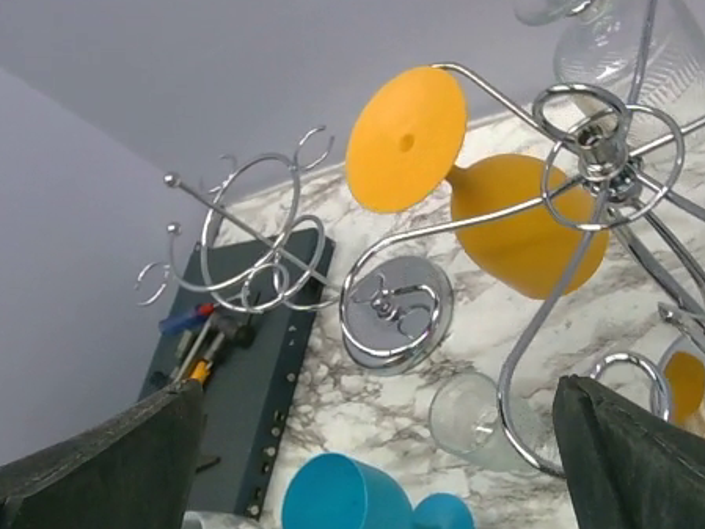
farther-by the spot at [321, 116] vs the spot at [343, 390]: 15 cm
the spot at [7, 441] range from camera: 85 cm
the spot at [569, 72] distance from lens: 31 cm
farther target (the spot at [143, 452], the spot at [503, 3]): The spot at [503, 3]
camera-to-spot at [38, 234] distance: 93 cm
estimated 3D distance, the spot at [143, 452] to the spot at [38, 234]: 91 cm
